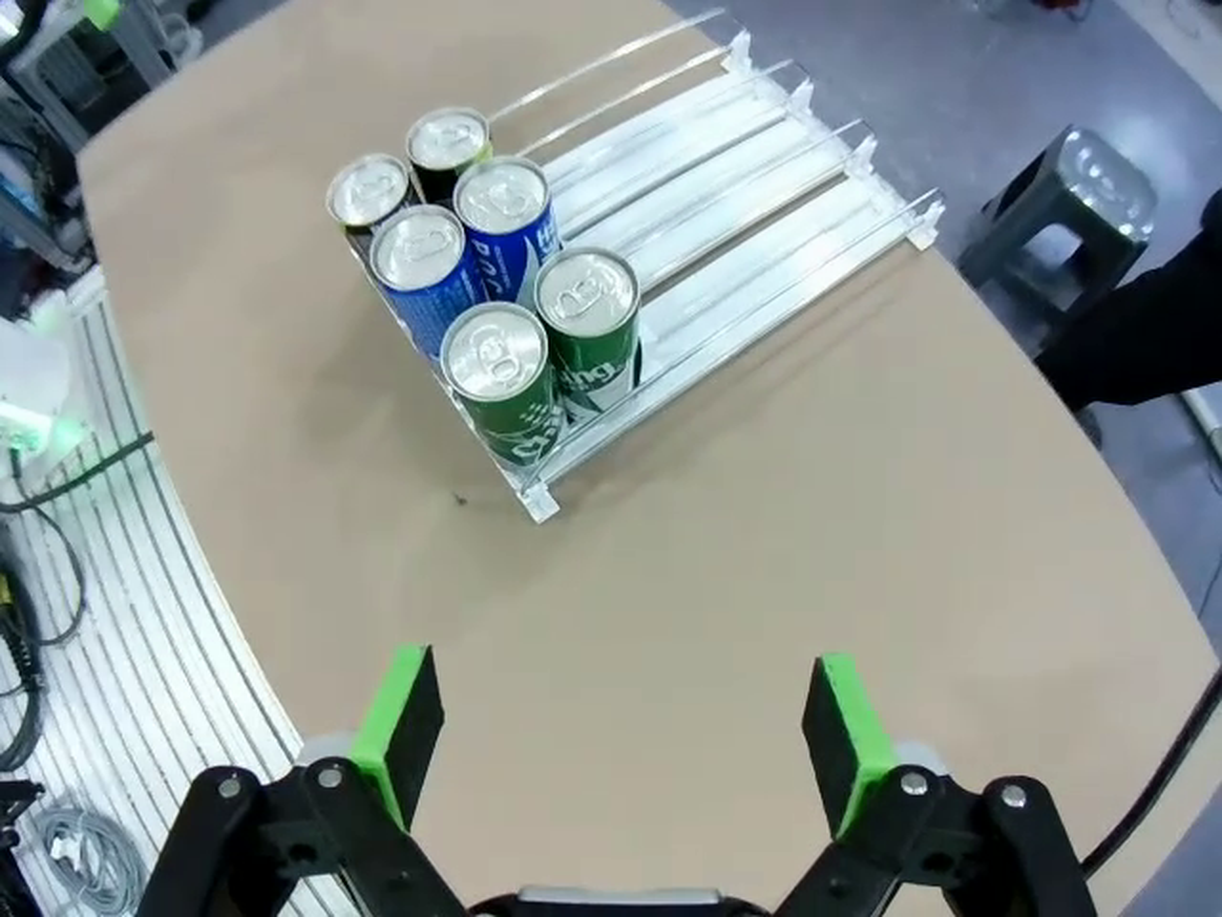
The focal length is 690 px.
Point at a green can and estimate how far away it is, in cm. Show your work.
Location: (499, 371)
Edge pixels: (467, 406), (547, 359)
Size in the image = √((547 - 467)² + (406 - 359)²) = 93 px
True size ≈ 4.4 cm
Distance from the camera = focal length · true size / size in the image = 690 · 4.4 / 93 = 32.6 cm
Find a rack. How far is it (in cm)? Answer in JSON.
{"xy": [739, 205], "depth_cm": 49.1}
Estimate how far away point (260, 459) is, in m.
0.459
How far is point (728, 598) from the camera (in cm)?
42.6
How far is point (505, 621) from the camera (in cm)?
42.8
